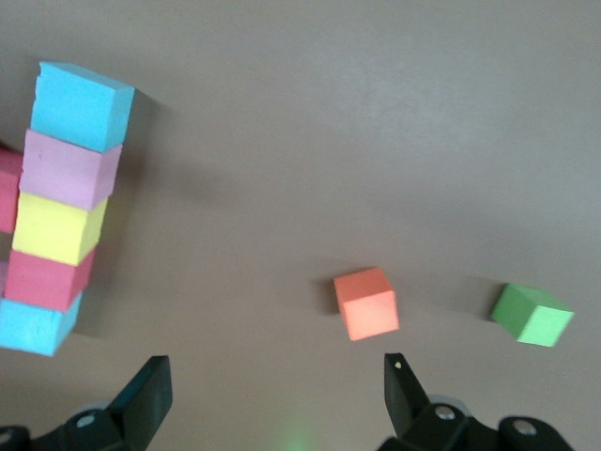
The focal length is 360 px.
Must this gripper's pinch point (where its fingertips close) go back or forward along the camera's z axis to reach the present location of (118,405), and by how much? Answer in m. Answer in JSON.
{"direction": "back", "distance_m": 0.050}

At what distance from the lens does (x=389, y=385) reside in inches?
5.53

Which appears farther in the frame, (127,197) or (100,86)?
(127,197)

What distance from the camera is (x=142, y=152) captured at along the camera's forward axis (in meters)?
0.393

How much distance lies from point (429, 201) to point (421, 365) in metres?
0.272

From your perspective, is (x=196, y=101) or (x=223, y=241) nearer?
(x=196, y=101)

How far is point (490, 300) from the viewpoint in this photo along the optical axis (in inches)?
21.09

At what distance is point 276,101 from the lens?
391 mm

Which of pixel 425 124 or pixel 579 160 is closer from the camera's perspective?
pixel 425 124

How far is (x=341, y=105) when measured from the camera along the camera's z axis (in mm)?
402

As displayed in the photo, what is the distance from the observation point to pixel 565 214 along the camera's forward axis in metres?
0.496

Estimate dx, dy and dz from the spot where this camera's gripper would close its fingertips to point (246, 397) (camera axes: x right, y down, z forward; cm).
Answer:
(-7.4, 19.7, 38.1)

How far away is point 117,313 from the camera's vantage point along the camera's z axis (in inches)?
18.21

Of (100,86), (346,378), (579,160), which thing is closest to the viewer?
(100,86)

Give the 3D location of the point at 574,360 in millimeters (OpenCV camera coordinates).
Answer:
(460, 226, 610)

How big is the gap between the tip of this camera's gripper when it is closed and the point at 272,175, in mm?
285

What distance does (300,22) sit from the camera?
36.5cm

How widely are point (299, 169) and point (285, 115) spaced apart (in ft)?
0.207

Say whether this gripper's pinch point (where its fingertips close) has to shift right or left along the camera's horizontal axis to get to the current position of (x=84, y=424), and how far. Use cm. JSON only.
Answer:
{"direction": "left", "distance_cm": 5.0}

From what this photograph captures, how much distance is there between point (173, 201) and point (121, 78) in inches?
5.37

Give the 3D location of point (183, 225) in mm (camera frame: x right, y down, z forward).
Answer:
(-141, -1, 430)

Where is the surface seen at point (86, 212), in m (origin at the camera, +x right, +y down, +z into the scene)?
(-0.210, -0.014, 0.350)

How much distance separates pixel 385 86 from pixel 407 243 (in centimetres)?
20.0

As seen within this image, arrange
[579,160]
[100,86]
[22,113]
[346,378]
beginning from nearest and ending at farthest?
[100,86]
[22,113]
[579,160]
[346,378]

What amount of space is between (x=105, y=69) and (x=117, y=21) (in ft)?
0.155

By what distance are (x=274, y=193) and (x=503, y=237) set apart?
1.054ft

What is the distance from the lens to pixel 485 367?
23.17 inches
